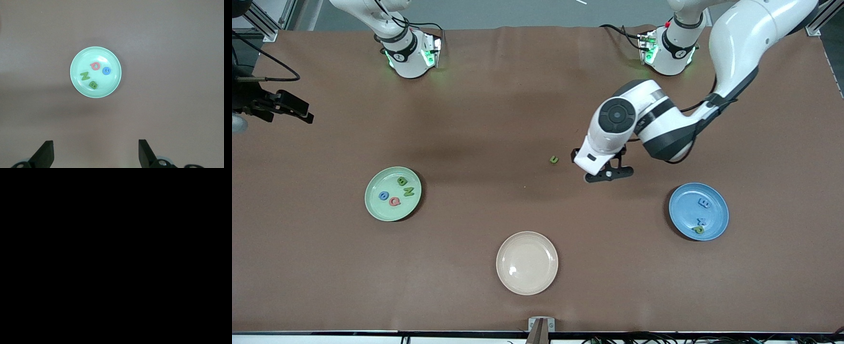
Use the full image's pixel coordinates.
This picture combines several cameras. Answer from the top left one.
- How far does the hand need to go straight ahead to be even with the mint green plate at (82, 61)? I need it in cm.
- 42.2cm
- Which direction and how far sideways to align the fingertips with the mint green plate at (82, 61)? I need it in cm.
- left by 7.6cm
